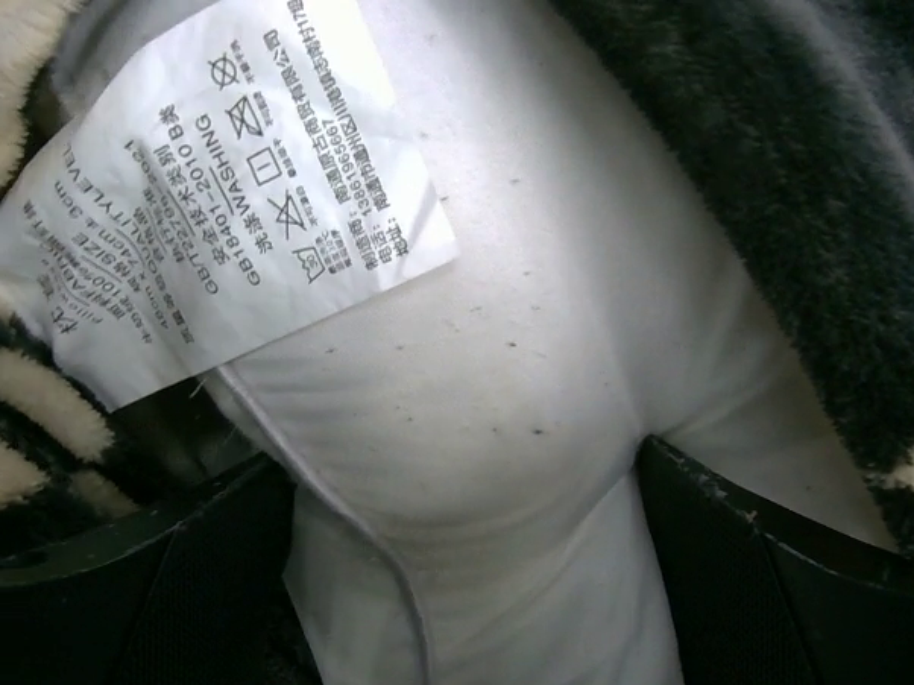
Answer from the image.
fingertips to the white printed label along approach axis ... 11 millimetres
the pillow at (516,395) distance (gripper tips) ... 37 millimetres
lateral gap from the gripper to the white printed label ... left 42 millimetres
